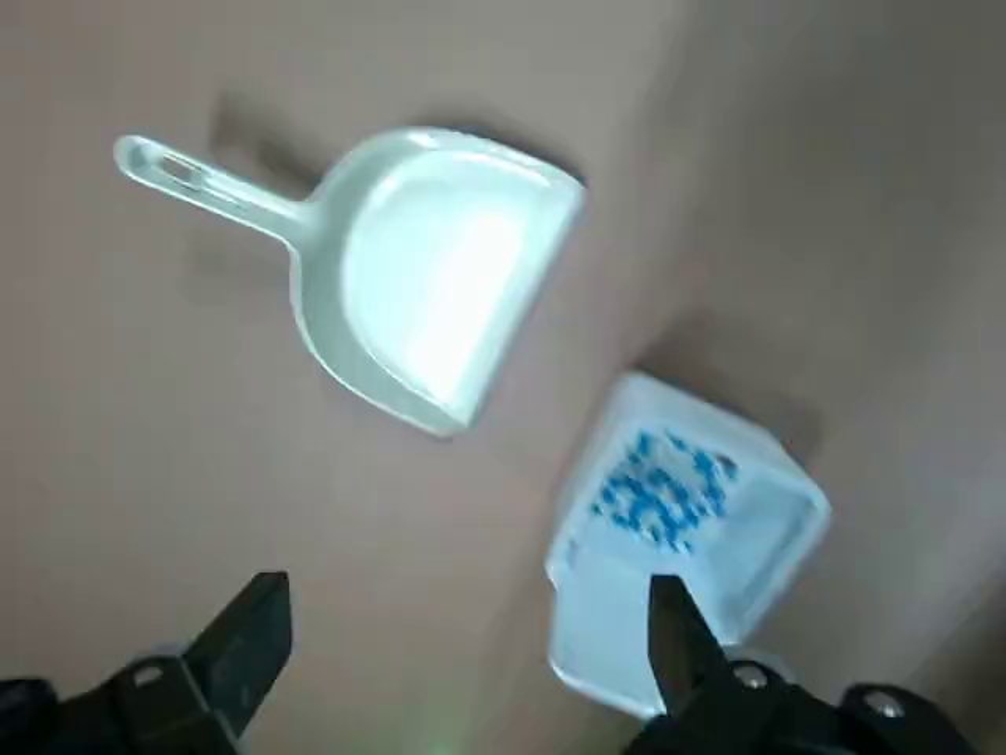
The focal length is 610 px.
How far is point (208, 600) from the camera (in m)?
0.618
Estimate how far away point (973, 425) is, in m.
0.478
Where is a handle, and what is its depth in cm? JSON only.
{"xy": [151, 164], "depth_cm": 43.6}
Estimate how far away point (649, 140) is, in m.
0.449
